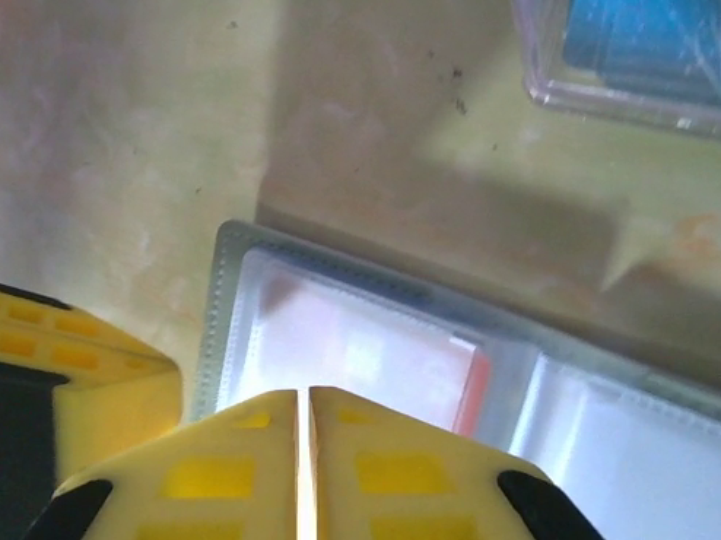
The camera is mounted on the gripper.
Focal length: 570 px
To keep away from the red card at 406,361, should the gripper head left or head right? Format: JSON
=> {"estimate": "left"}
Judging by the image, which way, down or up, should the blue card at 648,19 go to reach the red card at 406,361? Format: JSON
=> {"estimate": "down"}
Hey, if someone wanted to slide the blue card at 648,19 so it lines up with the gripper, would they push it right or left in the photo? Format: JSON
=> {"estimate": "left"}
